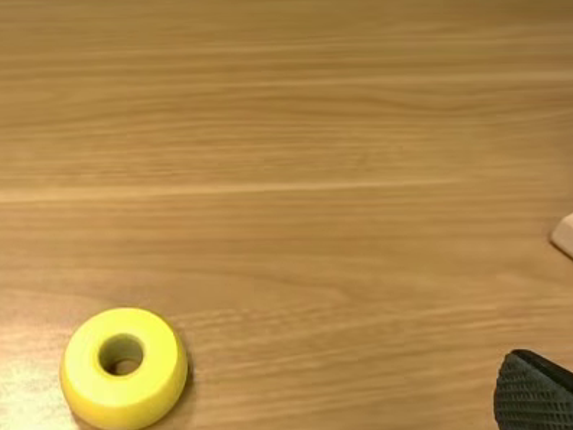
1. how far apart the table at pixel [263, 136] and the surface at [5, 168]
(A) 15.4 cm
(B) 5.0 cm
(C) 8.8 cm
A
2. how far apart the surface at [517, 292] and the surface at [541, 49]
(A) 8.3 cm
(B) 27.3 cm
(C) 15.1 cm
B
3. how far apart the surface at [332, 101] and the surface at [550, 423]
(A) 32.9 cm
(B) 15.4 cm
A
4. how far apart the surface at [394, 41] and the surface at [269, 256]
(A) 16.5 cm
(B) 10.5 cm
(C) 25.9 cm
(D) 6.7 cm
C
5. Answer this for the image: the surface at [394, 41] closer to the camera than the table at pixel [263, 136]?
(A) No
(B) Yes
A
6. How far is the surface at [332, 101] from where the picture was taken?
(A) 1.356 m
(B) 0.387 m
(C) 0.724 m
B
